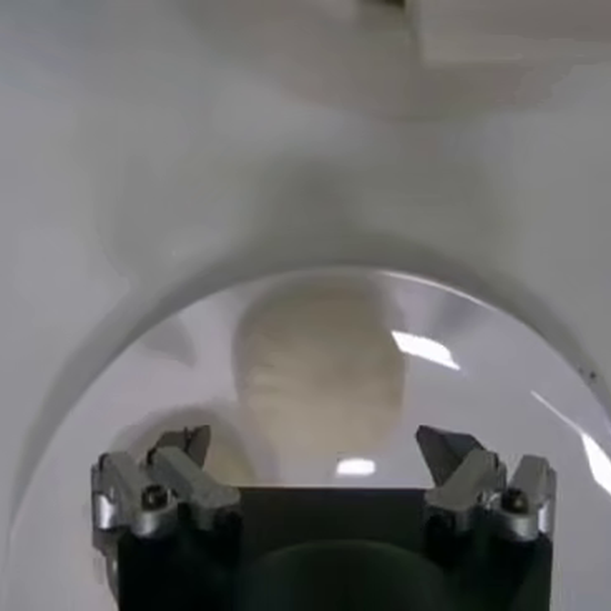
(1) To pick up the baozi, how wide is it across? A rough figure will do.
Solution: 8 centimeters.
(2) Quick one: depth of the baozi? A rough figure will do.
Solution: 27 centimeters.
